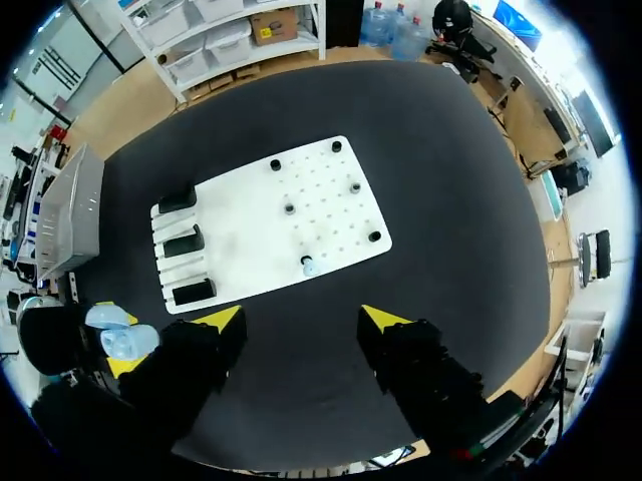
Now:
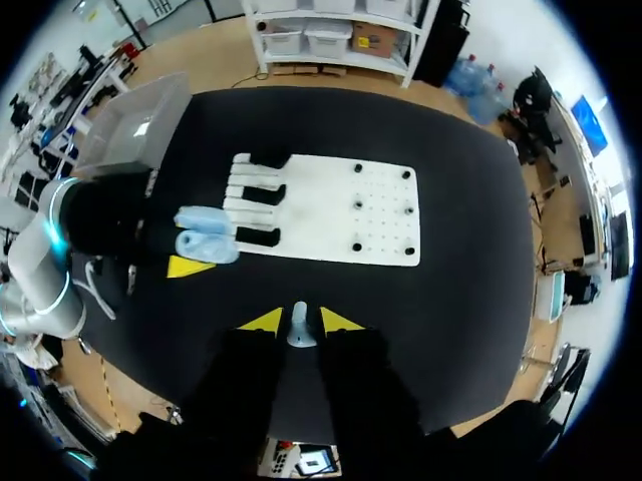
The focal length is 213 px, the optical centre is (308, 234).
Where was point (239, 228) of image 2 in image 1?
[175, 291]
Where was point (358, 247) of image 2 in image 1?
[308, 258]
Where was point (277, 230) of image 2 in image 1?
[207, 280]
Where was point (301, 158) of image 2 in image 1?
[210, 184]
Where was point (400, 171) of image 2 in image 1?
[327, 146]
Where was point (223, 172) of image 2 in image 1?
[147, 232]
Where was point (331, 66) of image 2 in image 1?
[243, 69]
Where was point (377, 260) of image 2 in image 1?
[339, 262]
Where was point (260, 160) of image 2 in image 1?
[168, 207]
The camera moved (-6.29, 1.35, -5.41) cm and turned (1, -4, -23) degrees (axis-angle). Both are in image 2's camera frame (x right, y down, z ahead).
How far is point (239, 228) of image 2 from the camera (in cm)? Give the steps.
Match in image 1: (175, 291)
Lens distortion: too large to triangulate
Estimated depth ~ 27.1 cm
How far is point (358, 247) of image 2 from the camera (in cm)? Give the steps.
Match in image 1: (308, 258)
Lens distortion: small
With the camera's turn undone = (308, 258) rotated by (-1, 4, 23) degrees = (312, 263)
Parallax in x = 312 - 358 = -46 px
Pixels from centre = 312 - 308 = 4 px
Depth = (focal length * move right - pixels from centre * move ahead) / parallax = (213 * (-6.29) - 4 * (-5.41)) / (-46) = (-1339.77 - (-21.64)) / (-46) = -1318.13 / (-46) = 28.7 cm
